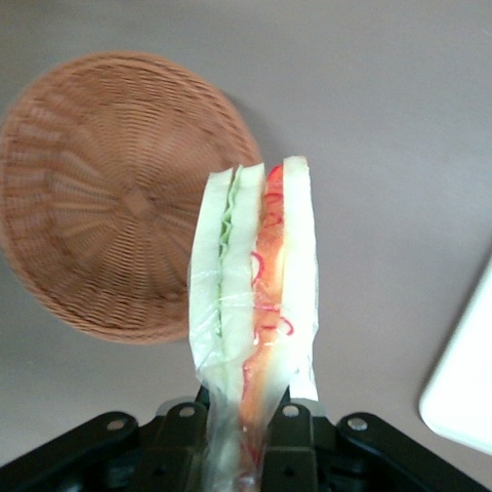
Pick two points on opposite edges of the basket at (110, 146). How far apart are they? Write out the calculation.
Physical size ~ 28.7 cm
Edges: (57, 314), (166, 60)
Size in the image = sqrt((166 - 57)**2 + (314 - 60)**2) = 276 px
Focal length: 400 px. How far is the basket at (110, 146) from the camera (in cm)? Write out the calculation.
Depth = focal length * physical size / size in the image = 400 * 28.7 / 276 = 41.6 cm
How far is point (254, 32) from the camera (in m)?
0.408
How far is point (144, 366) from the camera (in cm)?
49.4
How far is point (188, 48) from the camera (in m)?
0.417
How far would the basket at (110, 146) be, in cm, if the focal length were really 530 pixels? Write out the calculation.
Depth = focal length * physical size / size in the image = 530 * 28.7 / 276 = 55.1 cm
